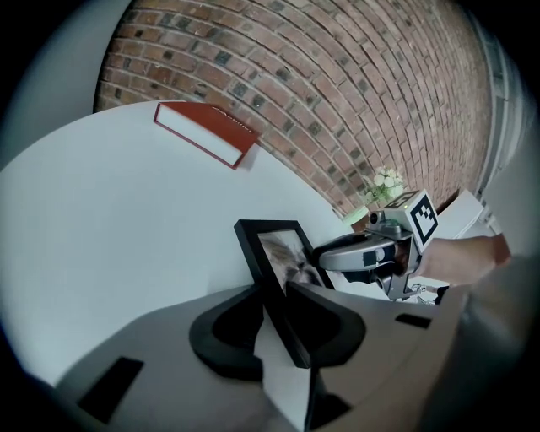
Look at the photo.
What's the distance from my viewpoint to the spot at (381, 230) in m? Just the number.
0.158
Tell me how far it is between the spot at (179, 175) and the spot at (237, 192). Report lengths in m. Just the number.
0.079
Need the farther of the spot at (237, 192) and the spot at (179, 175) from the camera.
spot at (237, 192)
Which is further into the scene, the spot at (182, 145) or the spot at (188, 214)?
spot at (182, 145)
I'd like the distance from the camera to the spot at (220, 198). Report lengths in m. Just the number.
0.149
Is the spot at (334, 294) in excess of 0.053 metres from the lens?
Yes.
